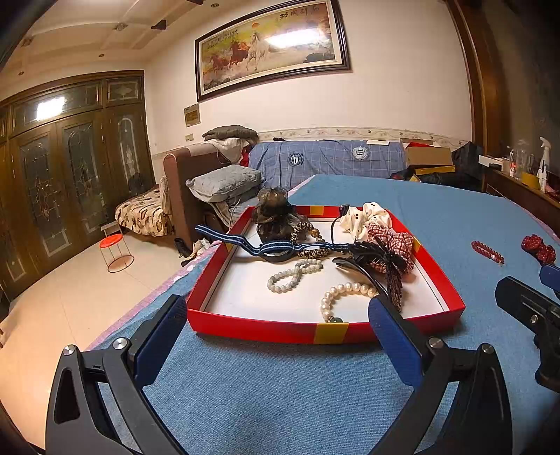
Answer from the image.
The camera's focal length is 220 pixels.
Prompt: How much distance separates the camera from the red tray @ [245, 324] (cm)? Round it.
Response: 16 centimeters

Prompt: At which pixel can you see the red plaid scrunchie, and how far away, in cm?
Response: [392, 242], 26 centimeters

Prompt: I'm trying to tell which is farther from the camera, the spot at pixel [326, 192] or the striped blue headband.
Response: The spot at pixel [326, 192]

